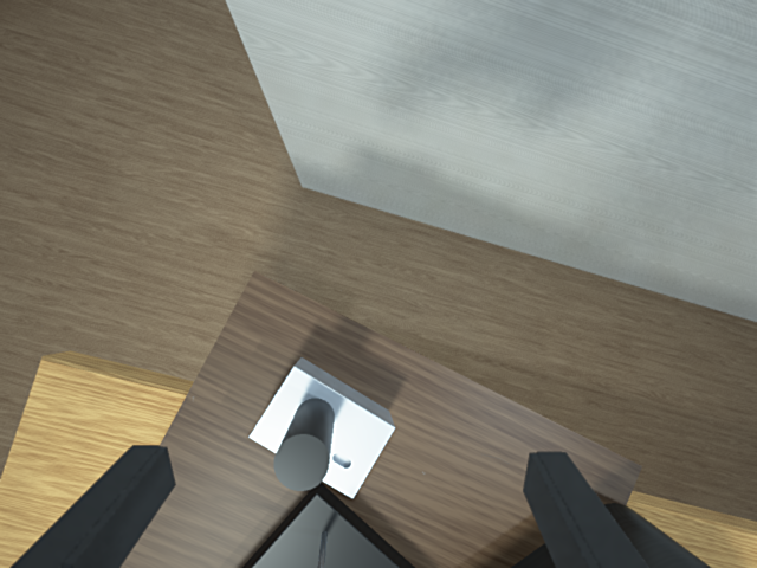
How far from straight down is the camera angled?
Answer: 6 degrees
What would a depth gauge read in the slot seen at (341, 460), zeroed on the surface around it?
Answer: 0.4 centimetres
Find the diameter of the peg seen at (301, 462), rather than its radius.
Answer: 2.5 centimetres
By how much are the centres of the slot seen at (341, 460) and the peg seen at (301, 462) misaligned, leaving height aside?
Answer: 3.2 centimetres
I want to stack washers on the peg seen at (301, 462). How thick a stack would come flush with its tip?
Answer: 5.8 centimetres
